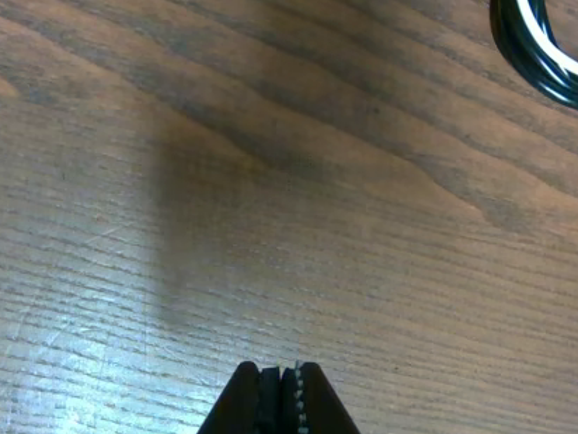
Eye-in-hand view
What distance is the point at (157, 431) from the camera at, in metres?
Roughly 0.149 m.
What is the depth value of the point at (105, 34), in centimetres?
It's 14.0 cm away.
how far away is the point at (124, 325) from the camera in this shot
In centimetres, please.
It's 14.6 cm away.
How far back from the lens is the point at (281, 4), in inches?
Somewhere near 5.9 in.
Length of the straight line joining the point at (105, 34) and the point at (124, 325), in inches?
My estimate is 3.6 in.
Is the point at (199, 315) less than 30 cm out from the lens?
yes
